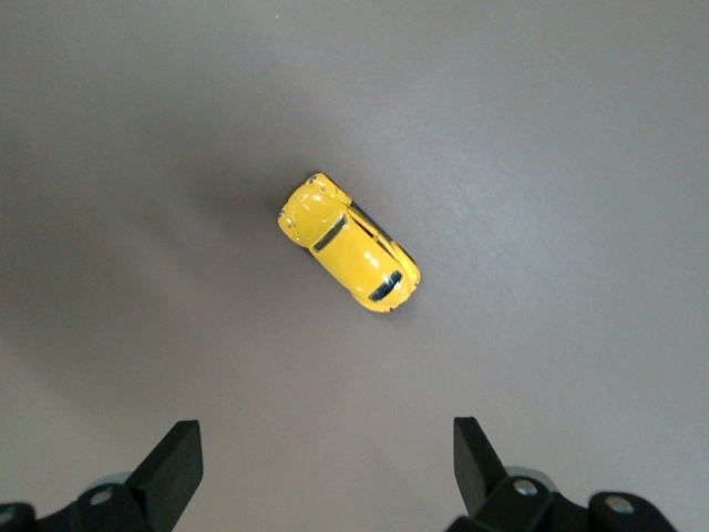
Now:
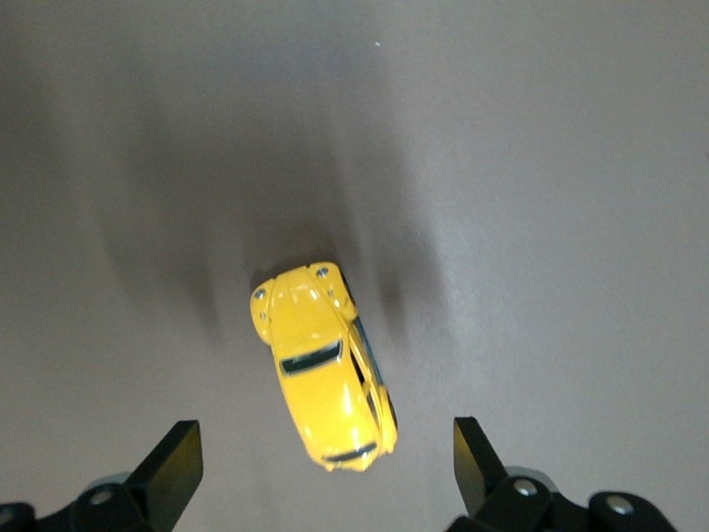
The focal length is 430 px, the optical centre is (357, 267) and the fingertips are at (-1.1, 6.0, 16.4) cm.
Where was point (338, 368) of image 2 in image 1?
[348, 231]
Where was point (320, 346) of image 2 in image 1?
[332, 225]
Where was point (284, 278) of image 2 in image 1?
[293, 197]
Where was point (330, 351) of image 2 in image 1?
[339, 224]
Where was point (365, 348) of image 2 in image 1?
[366, 219]
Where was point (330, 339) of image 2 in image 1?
[336, 217]
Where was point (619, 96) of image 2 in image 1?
out of view
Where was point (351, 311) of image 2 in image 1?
[344, 196]
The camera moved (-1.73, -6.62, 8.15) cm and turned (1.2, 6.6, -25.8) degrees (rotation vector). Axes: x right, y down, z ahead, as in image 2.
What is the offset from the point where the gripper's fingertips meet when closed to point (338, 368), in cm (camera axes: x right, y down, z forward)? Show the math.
Match in image 1: (348, 231)
Lens distortion: small
Corrected for the turn = (348, 231) rotated by (-1.2, -6.6, 25.8) degrees = (315, 228)
Disparity in y = 228 - 368 = -140 px
Pixels from centre = 228 - 267 = -39 px
Depth = (focal length * move down - pixels from centre * move ahead) / disparity = (430 * (-6.62) - (-39) * 8.15) / (-140) = (-2846.6 - (-317.85)) / (-140) = -2528.75 / (-140) = 18.1 cm
Right of the camera = (x - centre x) * depth / focal length = (338 - 357) * 18.1 / 430 = -0.8 cm
Down from the camera = (y - centre y) * depth / focal length = (368 - 267) * 18.1 / 430 = 4.3 cm
From the fingertips = (right, down, depth) - fingertips = (-0.8, 4.3, 18.1) - (-1.1, 6.0, 16.4) = (0.3, -1.7, 1.7) cm
If I closed now, would that point be between the fingertips? no
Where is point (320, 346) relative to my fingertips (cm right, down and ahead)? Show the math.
Match in image 1: (332, 225)
Lens distortion: small
Corrected for the turn = (332, 225) rotated by (-1.2, -6.6, 25.8) degrees = (303, 216)
Disparity in y = 216 - 346 = -130 px
Pixels from centre = 216 - 267 = -51 px
Depth = (focal length * move down - pixels from centre * move ahead) / disparity = (430 * (-6.62) - (-51) * 8.15) / (-130) = (-2846.6 - (-415.65)) / (-130) = -2430.95 / (-130) = 18.7 cm
Right of the camera = (x - centre x) * depth / focal length = (320 - 357) * 18.7 / 430 = -1.6 cm
Down from the camera = (y - centre y) * depth / focal length = (346 - 267) * 18.7 / 430 = 3.4 cm
From the fingertips = (right, down, depth) - fingertips = (-1.6, 3.4, 18.7) - (-1.1, 6.0, 16.4) = (-0.5, -2.6, 2.3) cm
If I closed now, would that point be between the fingertips? no
